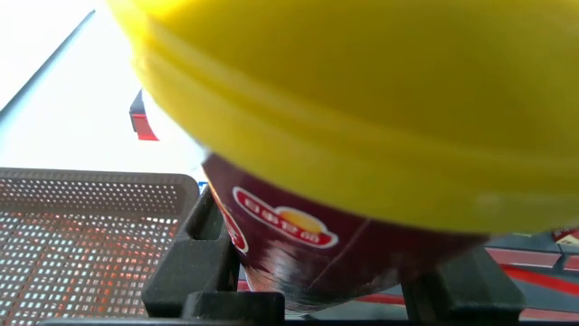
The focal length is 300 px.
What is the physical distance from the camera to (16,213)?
46.4 centimetres

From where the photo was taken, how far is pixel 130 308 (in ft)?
1.298

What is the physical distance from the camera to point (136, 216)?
1.482 feet

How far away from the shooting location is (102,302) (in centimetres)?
40.1

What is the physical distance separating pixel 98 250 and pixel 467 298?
50.2 cm

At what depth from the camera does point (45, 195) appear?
431 mm

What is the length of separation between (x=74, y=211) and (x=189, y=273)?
1.605 ft

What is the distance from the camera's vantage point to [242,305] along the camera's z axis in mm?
63

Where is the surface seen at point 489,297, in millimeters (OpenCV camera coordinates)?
(45, 30, 66)

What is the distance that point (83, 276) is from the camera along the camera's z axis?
417mm

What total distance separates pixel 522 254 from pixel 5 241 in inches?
39.06

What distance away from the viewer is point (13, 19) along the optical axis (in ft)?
5.098

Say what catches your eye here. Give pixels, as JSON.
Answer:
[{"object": "crisp can", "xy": [299, 240]}, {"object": "mesh cart", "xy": [80, 235]}]

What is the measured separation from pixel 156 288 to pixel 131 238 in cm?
43.7

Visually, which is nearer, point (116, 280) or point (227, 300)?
point (227, 300)

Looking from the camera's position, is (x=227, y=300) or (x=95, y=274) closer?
(x=227, y=300)

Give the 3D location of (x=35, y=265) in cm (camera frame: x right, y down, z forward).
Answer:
(-37.3, 14.7, 42.5)

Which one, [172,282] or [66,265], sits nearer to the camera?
[172,282]
